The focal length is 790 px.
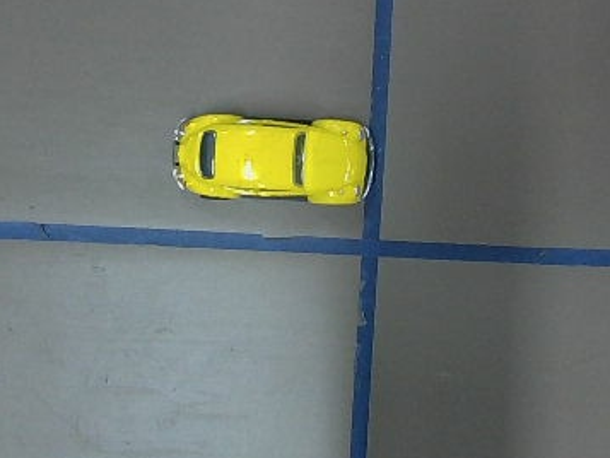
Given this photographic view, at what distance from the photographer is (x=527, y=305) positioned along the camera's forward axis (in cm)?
46.4

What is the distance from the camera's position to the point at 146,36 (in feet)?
1.51

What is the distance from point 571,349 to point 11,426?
1.105ft

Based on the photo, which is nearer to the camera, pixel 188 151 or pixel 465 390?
pixel 188 151

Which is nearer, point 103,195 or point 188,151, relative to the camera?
point 188,151

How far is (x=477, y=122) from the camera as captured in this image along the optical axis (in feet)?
1.50

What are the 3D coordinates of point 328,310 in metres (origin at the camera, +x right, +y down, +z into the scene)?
(0.014, 0.048, 0.469)

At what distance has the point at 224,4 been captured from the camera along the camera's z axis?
0.46 m

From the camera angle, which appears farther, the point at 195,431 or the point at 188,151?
the point at 195,431

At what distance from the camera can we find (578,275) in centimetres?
46.2

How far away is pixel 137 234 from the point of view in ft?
1.54

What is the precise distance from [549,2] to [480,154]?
95mm

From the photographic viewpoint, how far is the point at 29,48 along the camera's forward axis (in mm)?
461

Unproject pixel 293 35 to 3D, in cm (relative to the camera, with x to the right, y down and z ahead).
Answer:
(-0.7, -11.1, 45.7)

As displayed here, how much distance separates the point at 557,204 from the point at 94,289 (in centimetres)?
27.6

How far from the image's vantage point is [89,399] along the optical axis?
476mm

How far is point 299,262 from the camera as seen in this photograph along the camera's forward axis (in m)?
0.47

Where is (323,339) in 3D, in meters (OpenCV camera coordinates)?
(0.011, 0.066, 0.470)

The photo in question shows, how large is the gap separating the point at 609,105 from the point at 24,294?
1.176 ft

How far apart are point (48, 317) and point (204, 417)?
0.357ft

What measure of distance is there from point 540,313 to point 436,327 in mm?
62
